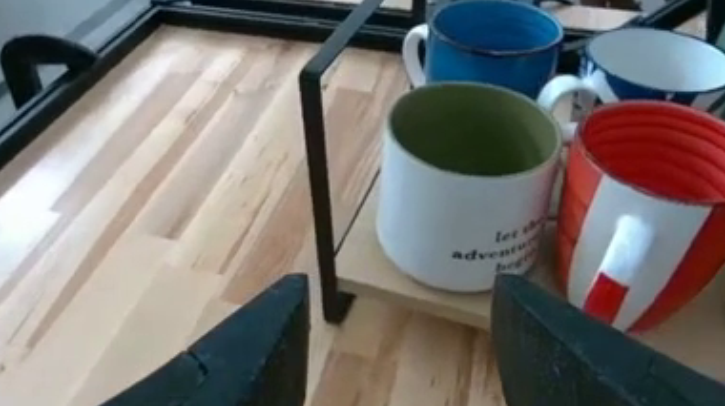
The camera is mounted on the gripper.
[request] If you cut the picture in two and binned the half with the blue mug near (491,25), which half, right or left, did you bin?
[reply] right
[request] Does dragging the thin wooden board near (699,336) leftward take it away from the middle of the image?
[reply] no
